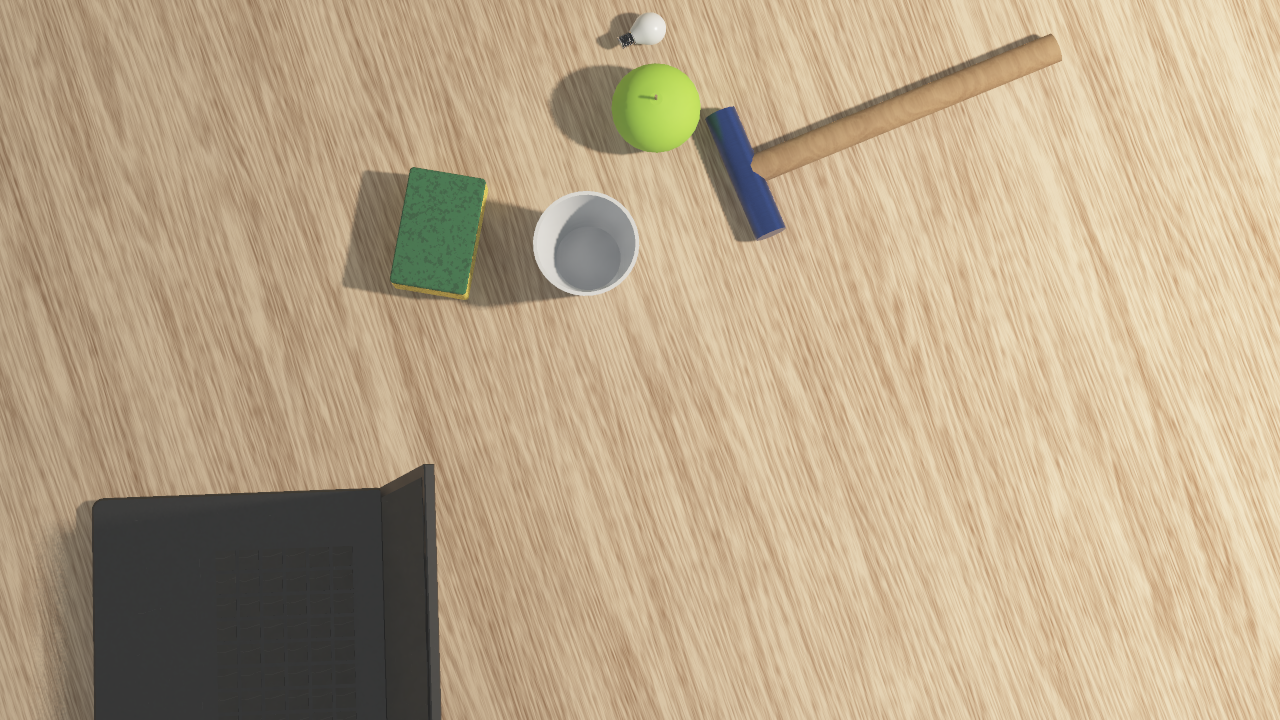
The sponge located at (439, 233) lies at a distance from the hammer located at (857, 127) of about 1 foot.
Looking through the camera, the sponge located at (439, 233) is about 7 feet away.
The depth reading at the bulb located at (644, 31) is 7 feet.
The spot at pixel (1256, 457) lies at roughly 7 feet from the camera.
